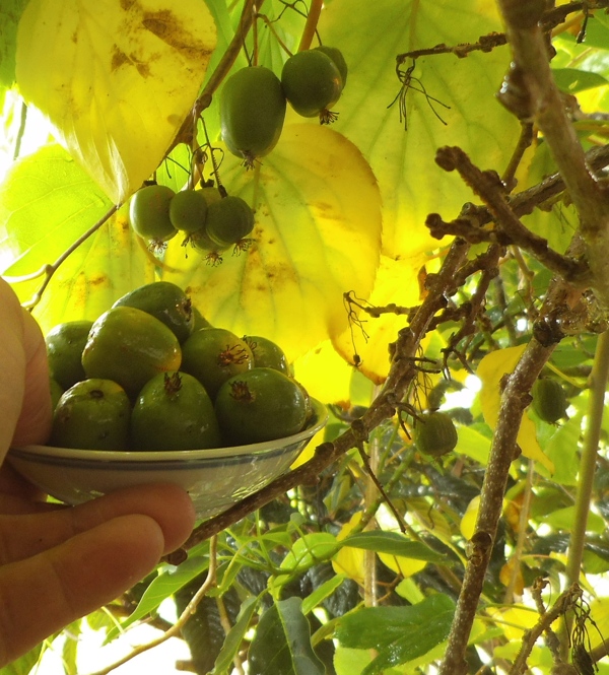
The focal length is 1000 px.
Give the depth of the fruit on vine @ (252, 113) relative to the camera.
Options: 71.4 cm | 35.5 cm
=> 35.5 cm
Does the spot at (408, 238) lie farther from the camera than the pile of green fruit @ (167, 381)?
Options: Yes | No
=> Yes
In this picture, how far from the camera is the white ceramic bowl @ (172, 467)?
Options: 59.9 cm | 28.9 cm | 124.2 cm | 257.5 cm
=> 28.9 cm
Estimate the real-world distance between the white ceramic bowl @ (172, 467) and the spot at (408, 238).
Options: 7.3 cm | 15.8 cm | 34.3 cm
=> 15.8 cm
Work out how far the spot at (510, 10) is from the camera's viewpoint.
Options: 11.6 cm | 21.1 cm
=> 21.1 cm
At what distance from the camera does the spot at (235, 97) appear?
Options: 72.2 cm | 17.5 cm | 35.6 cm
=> 35.6 cm
